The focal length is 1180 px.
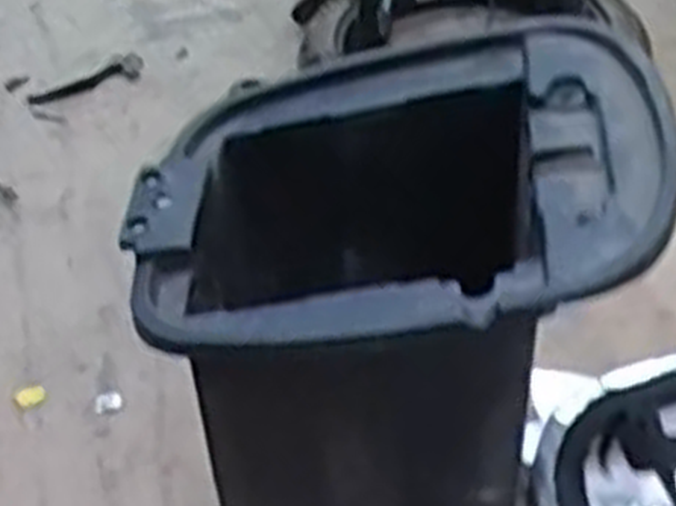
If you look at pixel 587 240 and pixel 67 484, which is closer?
pixel 587 240

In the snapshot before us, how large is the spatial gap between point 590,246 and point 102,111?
0.779 m

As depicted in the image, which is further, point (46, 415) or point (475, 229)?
point (46, 415)

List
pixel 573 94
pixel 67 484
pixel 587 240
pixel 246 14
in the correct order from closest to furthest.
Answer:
pixel 587 240 → pixel 573 94 → pixel 67 484 → pixel 246 14

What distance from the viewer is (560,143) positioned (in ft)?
2.252

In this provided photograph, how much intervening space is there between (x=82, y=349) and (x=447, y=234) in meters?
0.365

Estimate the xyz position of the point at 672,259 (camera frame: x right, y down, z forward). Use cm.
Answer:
(29.9, 0.6, 107.1)

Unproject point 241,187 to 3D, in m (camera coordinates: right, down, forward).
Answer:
(-0.063, -0.043, 0.777)

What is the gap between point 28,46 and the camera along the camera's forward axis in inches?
52.79

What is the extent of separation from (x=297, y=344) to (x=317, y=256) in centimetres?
23.1

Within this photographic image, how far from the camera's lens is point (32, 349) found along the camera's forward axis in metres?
1.016

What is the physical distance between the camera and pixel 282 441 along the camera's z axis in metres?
0.705

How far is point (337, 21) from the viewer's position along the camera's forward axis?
1279 millimetres

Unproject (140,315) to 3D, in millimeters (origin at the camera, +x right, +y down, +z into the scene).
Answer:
(-108, 34, 648)

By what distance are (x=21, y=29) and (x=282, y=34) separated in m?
0.306

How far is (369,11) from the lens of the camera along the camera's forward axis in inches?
47.08

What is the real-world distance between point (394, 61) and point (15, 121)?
2.013 ft

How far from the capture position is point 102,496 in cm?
91.2

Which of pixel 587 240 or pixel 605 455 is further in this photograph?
pixel 605 455

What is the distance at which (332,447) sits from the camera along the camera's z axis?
70.9 cm

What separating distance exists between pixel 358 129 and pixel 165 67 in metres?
0.609

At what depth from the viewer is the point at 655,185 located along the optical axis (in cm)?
60.9

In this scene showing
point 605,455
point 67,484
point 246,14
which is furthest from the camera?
point 246,14
